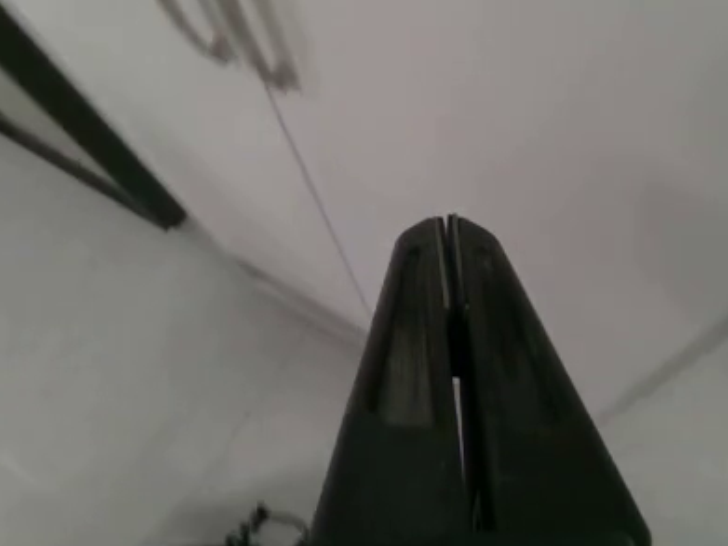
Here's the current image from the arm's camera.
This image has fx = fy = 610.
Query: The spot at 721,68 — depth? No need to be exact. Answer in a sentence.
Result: The spot at 721,68 appears at a camera distance of 223 millimetres.
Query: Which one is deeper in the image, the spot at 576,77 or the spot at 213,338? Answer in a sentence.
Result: Depth comparison of the spot at 213,338 and the spot at 576,77: the farther is the spot at 213,338.
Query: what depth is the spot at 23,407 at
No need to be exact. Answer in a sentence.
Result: The scene depth at the spot at 23,407 is 1225 millimetres.
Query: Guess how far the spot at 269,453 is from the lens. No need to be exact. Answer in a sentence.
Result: The estimated depth of the spot at 269,453 from the camera is 1101 millimetres.
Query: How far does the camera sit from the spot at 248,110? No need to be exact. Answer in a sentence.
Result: The range from the camera to the spot at 248,110 is 485 millimetres.
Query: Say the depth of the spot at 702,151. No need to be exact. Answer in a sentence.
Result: Seen from the camera, the spot at 702,151 lies at a depth of 262 millimetres.
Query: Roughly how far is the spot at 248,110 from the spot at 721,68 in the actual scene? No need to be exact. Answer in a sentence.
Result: Going straight from the spot at 248,110 to the spot at 721,68 covers 350 millimetres.
